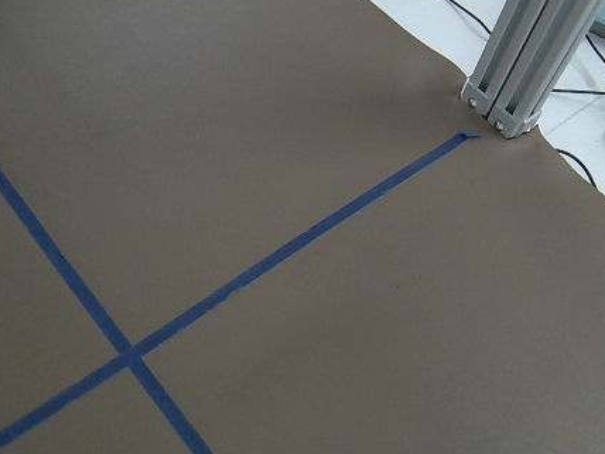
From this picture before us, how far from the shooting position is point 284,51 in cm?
61.7

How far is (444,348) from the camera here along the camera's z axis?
463 mm

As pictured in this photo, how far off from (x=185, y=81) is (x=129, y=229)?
16.2 centimetres

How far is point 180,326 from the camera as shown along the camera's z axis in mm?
448

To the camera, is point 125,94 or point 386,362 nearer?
point 386,362

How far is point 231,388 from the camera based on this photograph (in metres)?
0.427

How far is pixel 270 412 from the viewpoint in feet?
1.383

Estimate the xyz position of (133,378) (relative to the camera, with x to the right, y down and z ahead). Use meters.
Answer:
(-0.110, 0.098, 0.423)

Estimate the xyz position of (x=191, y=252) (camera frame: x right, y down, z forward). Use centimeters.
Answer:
(-8.2, 1.9, 48.3)

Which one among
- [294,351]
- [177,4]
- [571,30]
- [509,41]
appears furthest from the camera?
[177,4]

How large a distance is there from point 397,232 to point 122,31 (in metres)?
0.314

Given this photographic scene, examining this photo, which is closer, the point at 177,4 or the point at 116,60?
the point at 116,60

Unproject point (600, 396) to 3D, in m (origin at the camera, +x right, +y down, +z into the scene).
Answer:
(0.211, 0.120, 0.457)

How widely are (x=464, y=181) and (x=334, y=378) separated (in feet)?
0.705

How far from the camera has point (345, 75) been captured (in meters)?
0.609

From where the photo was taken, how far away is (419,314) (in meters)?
0.476

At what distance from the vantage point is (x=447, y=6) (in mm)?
865

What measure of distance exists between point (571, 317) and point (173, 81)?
383mm

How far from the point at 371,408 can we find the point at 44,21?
44.7cm

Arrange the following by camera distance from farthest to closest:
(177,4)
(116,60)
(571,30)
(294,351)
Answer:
(177,4)
(116,60)
(571,30)
(294,351)

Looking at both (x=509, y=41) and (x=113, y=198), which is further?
(x=509, y=41)

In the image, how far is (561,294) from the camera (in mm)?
502

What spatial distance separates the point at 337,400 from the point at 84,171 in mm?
262
